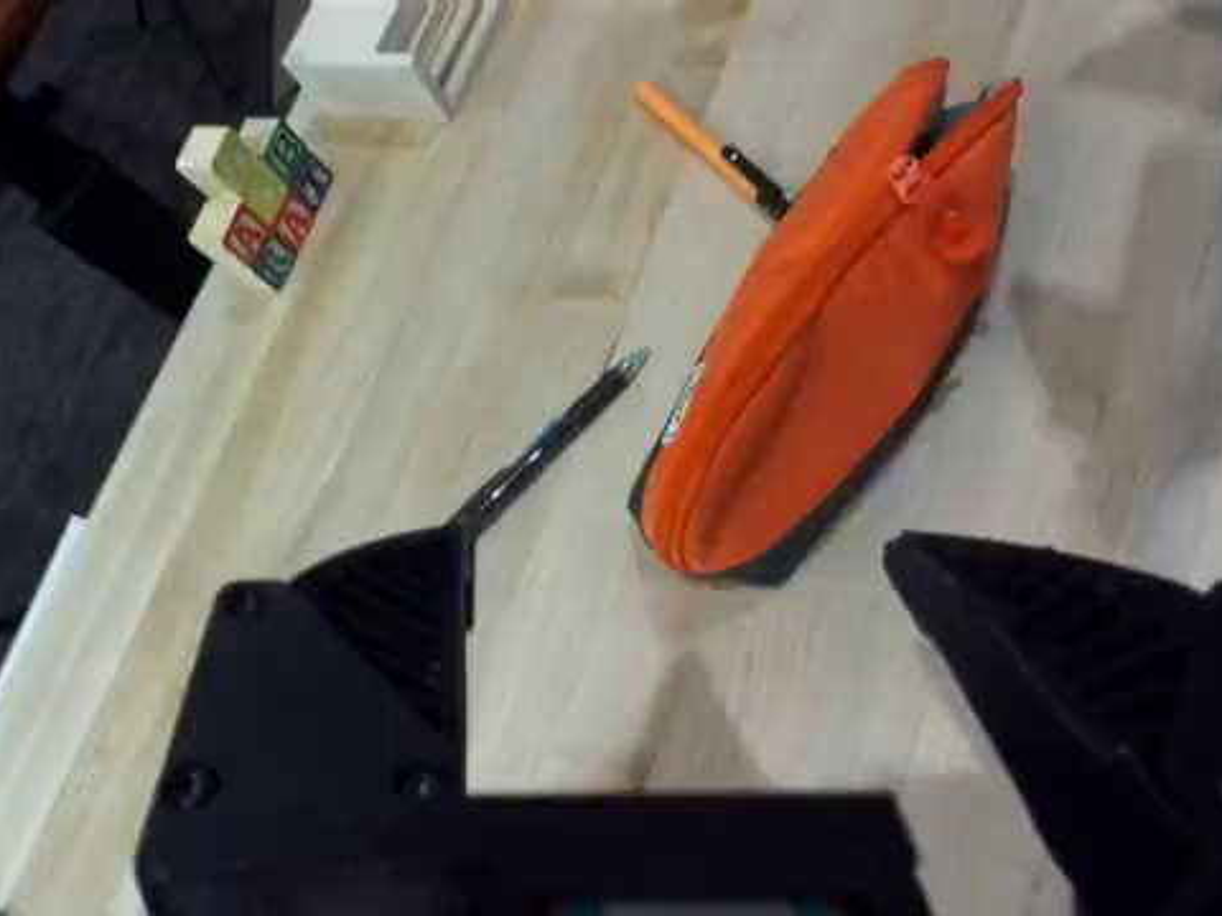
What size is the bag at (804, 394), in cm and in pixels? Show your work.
Real size ≈ 21.3 cm
Opposite edges: (705, 576), (964, 106)
Apparent size = √((964 − 705)² + (576 − 106)²) = 537 px
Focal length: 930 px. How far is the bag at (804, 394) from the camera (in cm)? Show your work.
Depth = focal length × real size ÷ apparent size = 930 × 21.3 ÷ 537 = 36.9 cm
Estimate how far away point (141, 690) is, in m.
0.53
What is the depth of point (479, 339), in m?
0.52
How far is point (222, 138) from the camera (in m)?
0.54
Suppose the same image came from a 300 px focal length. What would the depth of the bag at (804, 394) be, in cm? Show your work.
Depth = focal length × real size ÷ apparent size = 300 × 21.3 ÷ 537 = 11.9 cm
